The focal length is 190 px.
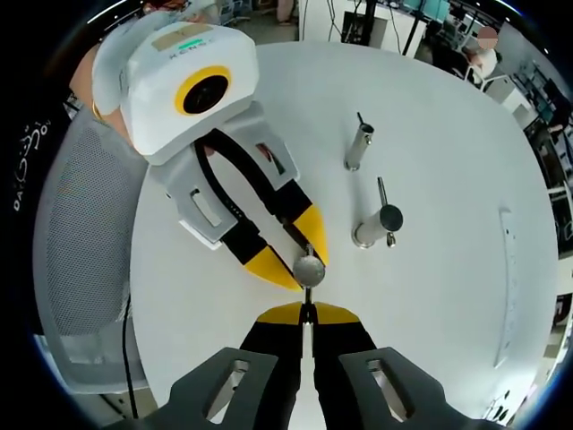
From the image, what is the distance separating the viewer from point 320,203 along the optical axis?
19.0 cm

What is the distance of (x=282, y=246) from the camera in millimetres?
179

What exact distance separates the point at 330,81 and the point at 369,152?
6.11 inches

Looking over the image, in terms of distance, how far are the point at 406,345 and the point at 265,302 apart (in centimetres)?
15.7

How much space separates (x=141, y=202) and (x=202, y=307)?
0.170 m

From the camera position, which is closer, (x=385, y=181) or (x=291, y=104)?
(x=385, y=181)

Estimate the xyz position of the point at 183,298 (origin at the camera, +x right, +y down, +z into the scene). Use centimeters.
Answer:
(-12.3, 8.5, 16.4)

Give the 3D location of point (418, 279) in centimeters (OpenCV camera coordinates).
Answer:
(12.7, 6.4, 16.5)

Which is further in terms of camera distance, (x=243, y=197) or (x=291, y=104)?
(x=291, y=104)

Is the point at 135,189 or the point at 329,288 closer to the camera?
the point at 329,288

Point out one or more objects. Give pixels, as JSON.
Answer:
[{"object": "thin cotter pin", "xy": [306, 298]}]

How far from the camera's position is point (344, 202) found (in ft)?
0.622

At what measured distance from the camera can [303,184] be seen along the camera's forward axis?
196mm

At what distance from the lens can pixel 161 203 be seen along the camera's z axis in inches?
7.67

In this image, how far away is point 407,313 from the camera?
0.510 feet

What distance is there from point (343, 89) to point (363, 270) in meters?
0.263

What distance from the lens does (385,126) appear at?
0.219 meters

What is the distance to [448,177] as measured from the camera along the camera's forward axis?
0.647 ft
